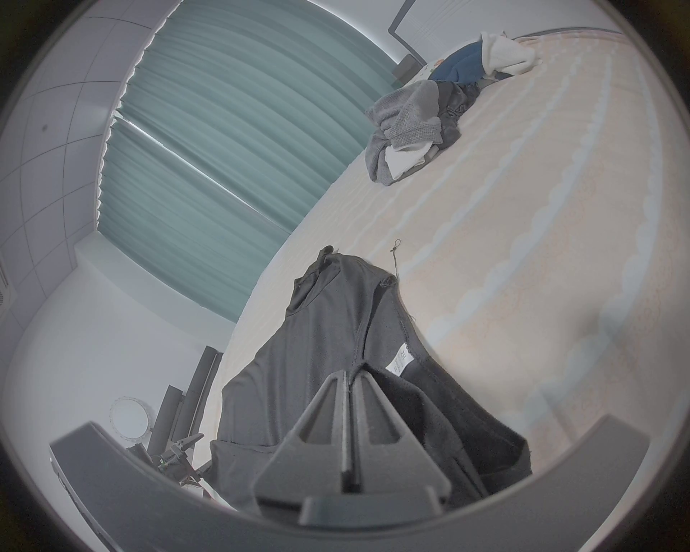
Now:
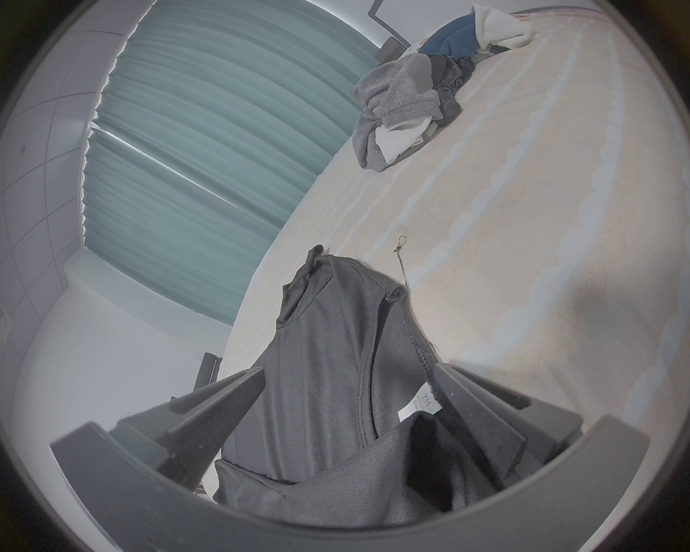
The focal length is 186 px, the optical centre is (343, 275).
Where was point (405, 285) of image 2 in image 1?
[396, 275]
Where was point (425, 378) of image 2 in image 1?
[403, 341]
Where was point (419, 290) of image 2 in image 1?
[406, 279]
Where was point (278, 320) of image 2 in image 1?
[288, 309]
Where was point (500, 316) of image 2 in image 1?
[461, 295]
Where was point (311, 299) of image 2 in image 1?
[320, 290]
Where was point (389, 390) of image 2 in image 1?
[377, 353]
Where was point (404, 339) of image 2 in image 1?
[391, 314]
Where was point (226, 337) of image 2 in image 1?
[229, 333]
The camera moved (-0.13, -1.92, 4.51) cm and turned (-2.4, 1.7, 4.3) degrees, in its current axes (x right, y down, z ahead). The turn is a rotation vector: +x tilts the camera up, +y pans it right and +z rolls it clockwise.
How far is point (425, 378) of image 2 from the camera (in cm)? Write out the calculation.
In image 1: (403, 341)
Lens distortion: too large to triangulate
Depth: about 9.7 cm
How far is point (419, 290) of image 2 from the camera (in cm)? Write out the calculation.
In image 1: (406, 279)
Lens distortion: small
Corrected for the turn = (406, 279) rotated by (2.4, -1.7, -4.3) degrees = (400, 267)
Disparity in y = 267 - 290 = -23 px
Pixels from centre = 267 - 275 = -8 px
Depth = (focal length * move down - pixels from centre * move ahead) / disparity = (186 * (-1.92) - (-8) * 4.51) / (-23) = (-357.12 - (-36.08)) / (-23) = -321.04 / (-23) = 14.0 cm
